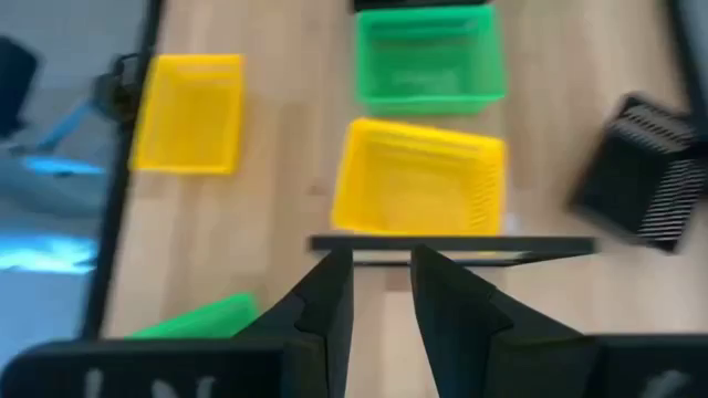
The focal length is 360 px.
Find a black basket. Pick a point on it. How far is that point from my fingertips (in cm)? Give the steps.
Where the fingertips would meet: at (389, 258), depth ≈ 10.9 cm
Black basket: at (637, 192), depth ≈ 43.5 cm
Ahead = object depth − fingertip depth = 43.5 − 10.9 = 32.6 cm
Right of the fingertips ≈ 33.7 cm
Down from the fingertips ≈ -2.4 cm
Straight-line distance = √(ahead² + right² + down²) = √(32.6² + 33.7² + (-2.4)²) = 46.9 cm
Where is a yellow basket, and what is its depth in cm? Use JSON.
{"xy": [422, 173], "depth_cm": 42.9}
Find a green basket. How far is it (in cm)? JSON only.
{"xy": [431, 59], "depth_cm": 46.3}
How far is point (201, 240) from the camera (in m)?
0.436
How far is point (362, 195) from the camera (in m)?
0.425
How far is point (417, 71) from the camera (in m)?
0.463
